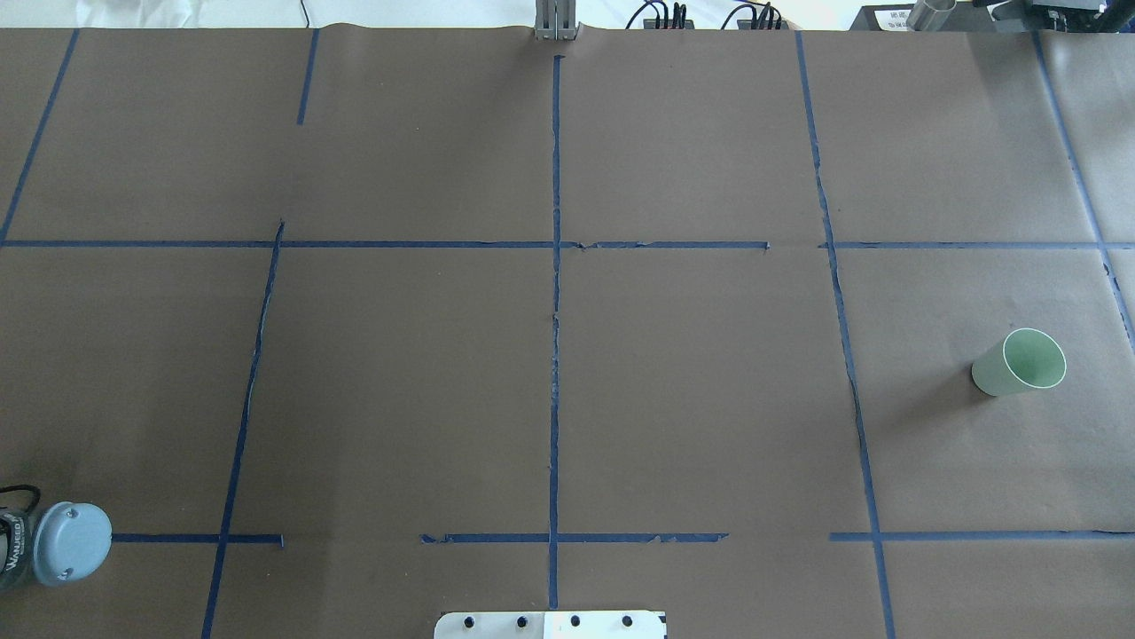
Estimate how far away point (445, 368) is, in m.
0.830
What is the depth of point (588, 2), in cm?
120.0
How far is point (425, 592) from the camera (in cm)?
73.4
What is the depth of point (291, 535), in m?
0.756
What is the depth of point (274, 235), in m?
0.897
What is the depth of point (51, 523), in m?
0.591
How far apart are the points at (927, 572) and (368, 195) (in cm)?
89.8
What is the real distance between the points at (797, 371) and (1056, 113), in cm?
63.3
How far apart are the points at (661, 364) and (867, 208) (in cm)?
40.1
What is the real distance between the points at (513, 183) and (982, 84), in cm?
77.6
